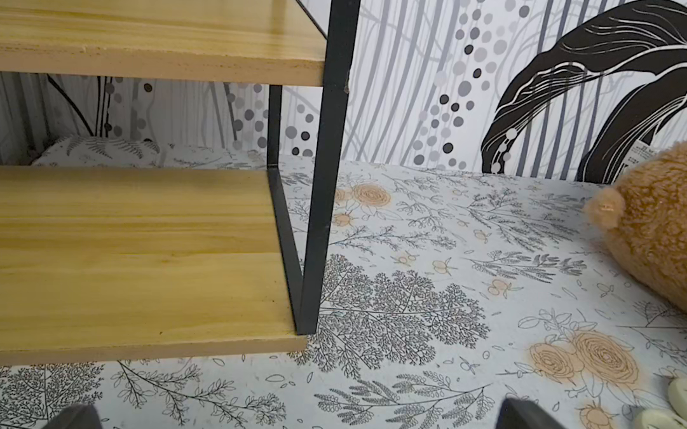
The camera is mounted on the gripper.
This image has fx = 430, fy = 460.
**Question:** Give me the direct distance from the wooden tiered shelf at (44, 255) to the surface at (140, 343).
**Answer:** 10.9 centimeters

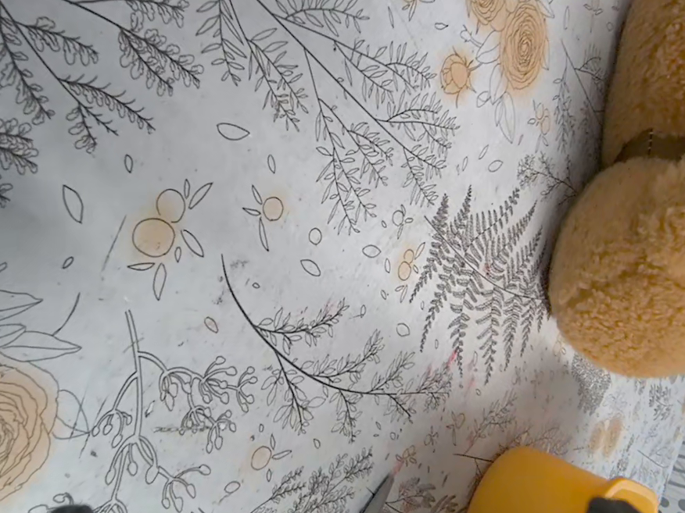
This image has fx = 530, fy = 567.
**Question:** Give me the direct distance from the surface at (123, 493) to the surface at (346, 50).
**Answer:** 15.7 centimeters

